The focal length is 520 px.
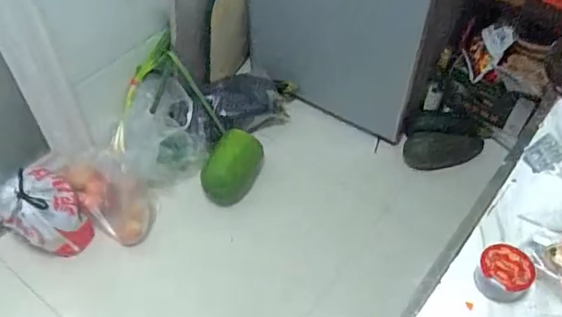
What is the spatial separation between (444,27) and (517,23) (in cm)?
21.7

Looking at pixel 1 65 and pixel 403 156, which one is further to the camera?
pixel 403 156

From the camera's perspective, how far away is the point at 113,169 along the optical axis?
145.0cm

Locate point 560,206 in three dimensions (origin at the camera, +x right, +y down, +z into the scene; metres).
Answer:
(0.309, 0.053, 0.574)

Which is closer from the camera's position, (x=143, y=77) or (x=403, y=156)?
(x=143, y=77)

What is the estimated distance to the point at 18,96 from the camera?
1305 mm

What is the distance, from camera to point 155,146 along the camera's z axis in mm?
1462

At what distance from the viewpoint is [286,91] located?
177.2cm

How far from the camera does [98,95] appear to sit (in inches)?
62.46

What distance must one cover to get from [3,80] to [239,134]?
62.8cm

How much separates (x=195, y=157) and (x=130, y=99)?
260 millimetres

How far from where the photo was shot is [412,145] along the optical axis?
1750 mm

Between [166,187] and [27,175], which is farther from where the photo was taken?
[166,187]

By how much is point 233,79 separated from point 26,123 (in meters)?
0.647

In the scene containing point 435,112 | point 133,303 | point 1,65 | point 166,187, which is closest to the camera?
point 1,65

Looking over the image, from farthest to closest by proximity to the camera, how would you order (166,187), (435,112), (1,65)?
(435,112), (166,187), (1,65)

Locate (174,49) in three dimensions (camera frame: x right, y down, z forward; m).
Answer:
(-0.338, -0.343, 1.636)

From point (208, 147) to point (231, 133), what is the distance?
0.274 feet

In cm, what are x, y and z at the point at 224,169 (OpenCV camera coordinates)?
(-16.8, 3.1, 152.8)

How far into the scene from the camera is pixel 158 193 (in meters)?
1.533

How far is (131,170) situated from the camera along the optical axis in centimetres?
152.4

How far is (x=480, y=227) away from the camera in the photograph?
58.5cm

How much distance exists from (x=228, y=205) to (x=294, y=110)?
44.9 centimetres
